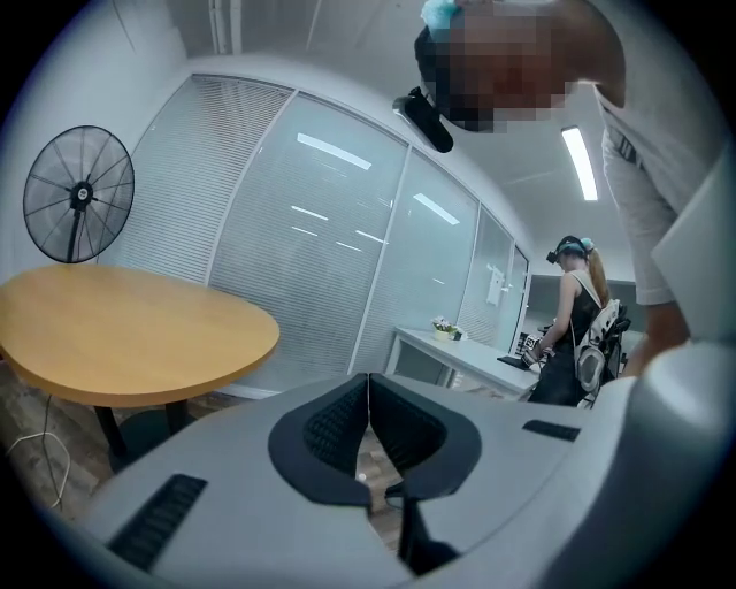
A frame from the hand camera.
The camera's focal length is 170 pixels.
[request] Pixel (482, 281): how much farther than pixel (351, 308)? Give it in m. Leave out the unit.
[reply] 0.60
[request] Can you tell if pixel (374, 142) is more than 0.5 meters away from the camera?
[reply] yep
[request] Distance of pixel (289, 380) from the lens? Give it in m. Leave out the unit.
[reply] 1.11
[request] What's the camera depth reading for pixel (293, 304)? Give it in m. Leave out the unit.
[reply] 1.07
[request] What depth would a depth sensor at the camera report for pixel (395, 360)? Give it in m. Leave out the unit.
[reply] 1.39
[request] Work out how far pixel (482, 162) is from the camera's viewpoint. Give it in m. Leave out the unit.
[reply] 1.71
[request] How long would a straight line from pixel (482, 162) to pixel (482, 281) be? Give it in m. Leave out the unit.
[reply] 1.58
